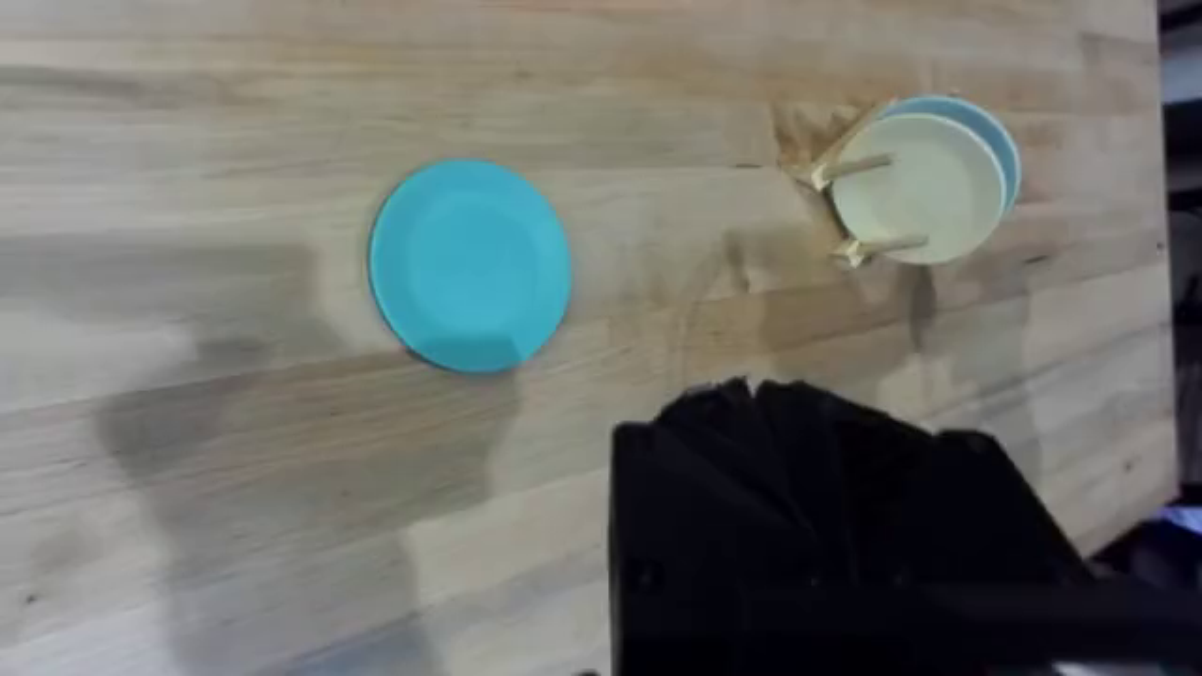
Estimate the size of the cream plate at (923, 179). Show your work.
Actual size ≈ 10.8 cm
Edges: (918, 115), (918, 261)
Apparent size = 261 - 115 = 146 px
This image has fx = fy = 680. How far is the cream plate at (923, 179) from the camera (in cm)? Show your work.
Depth = focal length * actual size / apparent size = 680 * 10.8 / 146 = 50.3 cm
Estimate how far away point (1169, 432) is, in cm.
89.0
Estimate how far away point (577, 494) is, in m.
0.41
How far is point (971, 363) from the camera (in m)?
0.64
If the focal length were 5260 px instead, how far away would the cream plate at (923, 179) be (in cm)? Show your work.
Depth = focal length * actual size / apparent size = 5260 * 10.8 / 146 = 389.1 cm
